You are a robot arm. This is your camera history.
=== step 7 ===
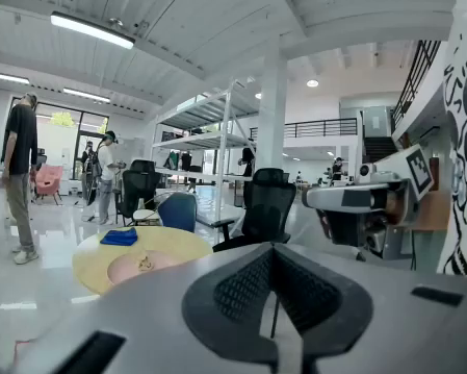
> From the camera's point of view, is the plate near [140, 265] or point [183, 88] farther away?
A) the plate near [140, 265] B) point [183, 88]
B
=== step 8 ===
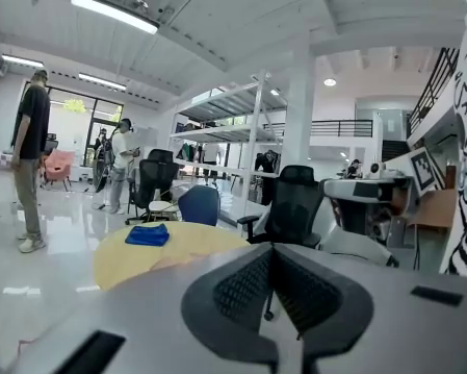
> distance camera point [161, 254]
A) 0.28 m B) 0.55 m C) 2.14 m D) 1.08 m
B
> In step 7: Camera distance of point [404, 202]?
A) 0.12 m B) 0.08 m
A
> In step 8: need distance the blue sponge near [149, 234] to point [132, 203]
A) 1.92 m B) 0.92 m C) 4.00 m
A
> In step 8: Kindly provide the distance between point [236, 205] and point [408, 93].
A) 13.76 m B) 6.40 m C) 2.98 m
B
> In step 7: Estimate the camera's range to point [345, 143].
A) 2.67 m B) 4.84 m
B
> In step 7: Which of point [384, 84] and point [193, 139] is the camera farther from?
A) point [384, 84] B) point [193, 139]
A
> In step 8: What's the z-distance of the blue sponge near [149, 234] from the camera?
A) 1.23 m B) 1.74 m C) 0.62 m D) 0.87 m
C
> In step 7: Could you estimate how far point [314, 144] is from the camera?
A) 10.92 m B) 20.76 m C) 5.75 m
C
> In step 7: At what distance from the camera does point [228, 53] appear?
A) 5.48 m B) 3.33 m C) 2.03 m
C
